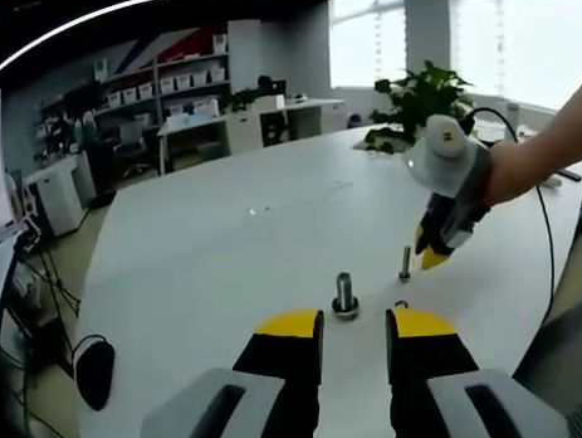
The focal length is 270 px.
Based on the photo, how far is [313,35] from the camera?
4.066 meters

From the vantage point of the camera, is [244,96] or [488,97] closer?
[488,97]

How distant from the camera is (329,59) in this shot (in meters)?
3.905

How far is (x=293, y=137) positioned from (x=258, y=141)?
1.079m

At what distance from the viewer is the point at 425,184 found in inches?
9.34

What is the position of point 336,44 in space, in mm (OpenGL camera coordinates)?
(614, 2848, -3658)

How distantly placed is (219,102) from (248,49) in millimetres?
2364

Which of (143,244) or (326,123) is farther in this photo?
(326,123)

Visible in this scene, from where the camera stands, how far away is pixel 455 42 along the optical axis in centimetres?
186.5

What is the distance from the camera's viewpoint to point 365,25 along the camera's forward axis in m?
2.973

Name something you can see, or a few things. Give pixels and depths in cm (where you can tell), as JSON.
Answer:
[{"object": "small stud", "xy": [406, 261], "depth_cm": 35.8}, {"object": "potted plant", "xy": [434, 93], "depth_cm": 82.2}, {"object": "large threaded stud", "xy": [343, 295], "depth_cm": 31.7}, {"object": "cable", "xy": [549, 233]}]

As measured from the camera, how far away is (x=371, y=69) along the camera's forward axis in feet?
10.499

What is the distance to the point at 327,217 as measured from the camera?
1.900 ft

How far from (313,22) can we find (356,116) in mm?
2240

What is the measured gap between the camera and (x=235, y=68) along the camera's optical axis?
474.2cm

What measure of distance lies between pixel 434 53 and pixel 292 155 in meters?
2.294

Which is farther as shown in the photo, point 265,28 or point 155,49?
point 265,28

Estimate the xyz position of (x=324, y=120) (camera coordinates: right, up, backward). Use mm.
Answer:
(406, 1258, -3223)
